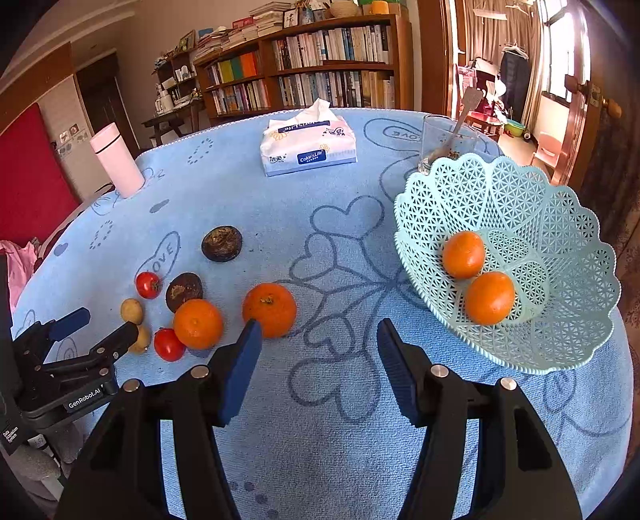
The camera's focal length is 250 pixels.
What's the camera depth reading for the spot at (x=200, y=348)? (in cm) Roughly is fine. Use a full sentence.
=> Seen from the camera, the spot at (x=200, y=348) lies at a depth of 16 cm.
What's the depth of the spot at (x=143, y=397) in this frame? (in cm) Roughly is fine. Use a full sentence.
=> From the lens, the spot at (x=143, y=397) is about 6 cm away.
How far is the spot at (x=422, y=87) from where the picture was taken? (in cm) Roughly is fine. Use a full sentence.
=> Looking through the camera, the spot at (x=422, y=87) is about 95 cm away.
